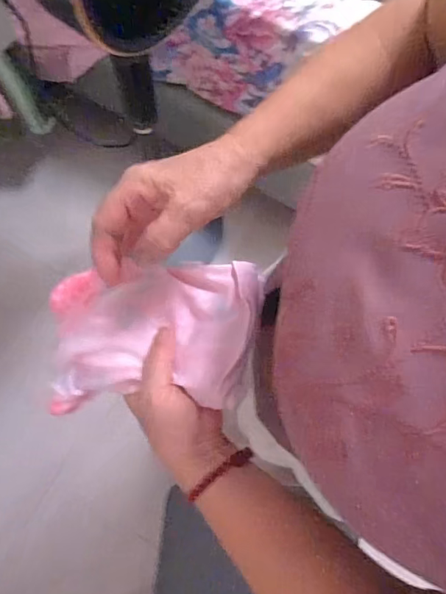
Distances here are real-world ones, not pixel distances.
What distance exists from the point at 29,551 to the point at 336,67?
1.163m

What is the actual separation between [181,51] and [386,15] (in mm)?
731

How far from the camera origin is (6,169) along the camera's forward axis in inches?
46.41

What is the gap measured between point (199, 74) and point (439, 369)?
953 millimetres

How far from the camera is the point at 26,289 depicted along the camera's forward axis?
51.07 inches

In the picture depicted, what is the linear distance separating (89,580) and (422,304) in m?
1.135

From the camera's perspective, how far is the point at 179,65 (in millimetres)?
992

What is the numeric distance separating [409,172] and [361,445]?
12.7 cm

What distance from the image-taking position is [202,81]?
3.268ft

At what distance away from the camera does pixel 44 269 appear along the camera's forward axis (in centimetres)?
130.7

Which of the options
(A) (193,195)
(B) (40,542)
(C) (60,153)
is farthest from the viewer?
(C) (60,153)

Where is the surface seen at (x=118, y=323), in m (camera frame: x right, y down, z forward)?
(-0.086, 0.022, 0.385)

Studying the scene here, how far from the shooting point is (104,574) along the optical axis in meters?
1.070

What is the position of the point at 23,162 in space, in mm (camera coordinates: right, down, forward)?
(-504, -340, 1184)

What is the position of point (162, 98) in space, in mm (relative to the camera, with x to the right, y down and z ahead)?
(-137, -449, 1059)

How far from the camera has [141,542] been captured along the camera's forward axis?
1122 mm

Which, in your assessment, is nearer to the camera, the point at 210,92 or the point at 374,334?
the point at 374,334

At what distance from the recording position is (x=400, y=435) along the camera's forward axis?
0.631 feet

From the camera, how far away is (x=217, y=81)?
971 mm

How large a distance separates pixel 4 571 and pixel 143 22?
1111 millimetres

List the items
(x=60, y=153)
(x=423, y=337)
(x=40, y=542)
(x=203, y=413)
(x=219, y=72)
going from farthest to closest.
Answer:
(x=60, y=153), (x=40, y=542), (x=219, y=72), (x=203, y=413), (x=423, y=337)

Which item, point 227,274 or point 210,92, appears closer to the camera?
point 227,274

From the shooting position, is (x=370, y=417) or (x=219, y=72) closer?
(x=370, y=417)
